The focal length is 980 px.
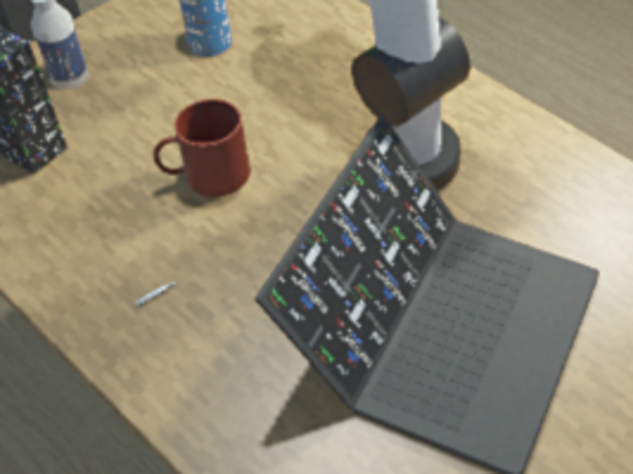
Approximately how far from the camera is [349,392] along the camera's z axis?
1159 mm

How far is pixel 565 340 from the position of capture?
1192 millimetres

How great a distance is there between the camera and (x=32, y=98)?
137.7 cm

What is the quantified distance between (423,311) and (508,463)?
0.728 ft

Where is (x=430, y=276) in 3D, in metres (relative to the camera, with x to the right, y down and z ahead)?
(0.148, 0.051, 1.269)

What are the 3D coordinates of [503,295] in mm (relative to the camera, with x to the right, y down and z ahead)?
(239, 75, 1241)

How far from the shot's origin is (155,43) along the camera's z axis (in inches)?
63.87

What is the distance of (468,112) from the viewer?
4.818ft

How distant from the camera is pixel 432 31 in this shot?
3.946 ft

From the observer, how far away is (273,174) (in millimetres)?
1419

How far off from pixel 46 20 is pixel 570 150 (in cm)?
79.5

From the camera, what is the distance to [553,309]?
1.221 meters

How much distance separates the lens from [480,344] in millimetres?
1199

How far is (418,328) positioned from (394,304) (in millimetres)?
41

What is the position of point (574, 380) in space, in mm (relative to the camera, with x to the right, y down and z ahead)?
(311, 173, 1170)
